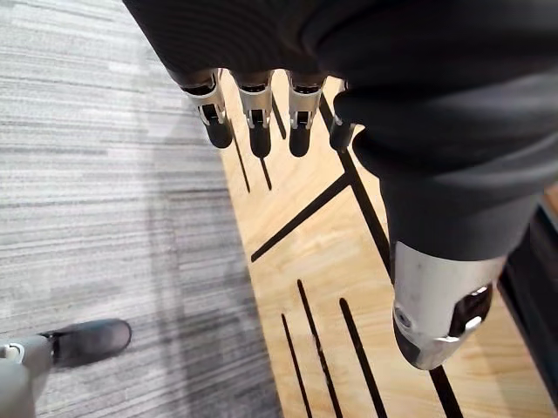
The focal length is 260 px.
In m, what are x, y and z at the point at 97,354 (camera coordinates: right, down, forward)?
(-0.352, 0.256, 0.493)

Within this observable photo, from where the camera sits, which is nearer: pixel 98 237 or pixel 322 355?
pixel 322 355

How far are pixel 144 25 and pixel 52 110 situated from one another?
31.65 inches

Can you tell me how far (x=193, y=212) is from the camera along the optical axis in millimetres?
680

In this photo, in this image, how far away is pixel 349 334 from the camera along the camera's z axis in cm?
33.2

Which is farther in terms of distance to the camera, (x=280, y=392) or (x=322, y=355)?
(x=280, y=392)

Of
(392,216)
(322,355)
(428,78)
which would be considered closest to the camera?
(428,78)

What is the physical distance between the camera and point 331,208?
333mm

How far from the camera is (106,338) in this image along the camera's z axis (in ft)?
1.67

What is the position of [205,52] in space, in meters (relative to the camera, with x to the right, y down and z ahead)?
(-0.025, -0.049, 0.080)

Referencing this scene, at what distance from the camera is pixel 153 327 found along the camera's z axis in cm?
54.7

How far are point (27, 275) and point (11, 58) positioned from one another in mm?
565

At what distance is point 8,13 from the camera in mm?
690

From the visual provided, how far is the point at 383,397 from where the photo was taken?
0.976ft

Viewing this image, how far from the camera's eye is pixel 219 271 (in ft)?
2.12

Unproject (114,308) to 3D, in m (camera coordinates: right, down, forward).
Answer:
(-0.344, 0.184, 0.531)

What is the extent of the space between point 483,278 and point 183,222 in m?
0.66

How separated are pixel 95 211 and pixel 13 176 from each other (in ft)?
0.55

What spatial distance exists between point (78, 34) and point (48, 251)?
651 millimetres

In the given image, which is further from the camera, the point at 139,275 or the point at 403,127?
the point at 139,275

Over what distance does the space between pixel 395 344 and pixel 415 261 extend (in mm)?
239

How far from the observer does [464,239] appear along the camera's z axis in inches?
2.67

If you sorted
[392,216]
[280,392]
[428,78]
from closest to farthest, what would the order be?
[428,78]
[392,216]
[280,392]
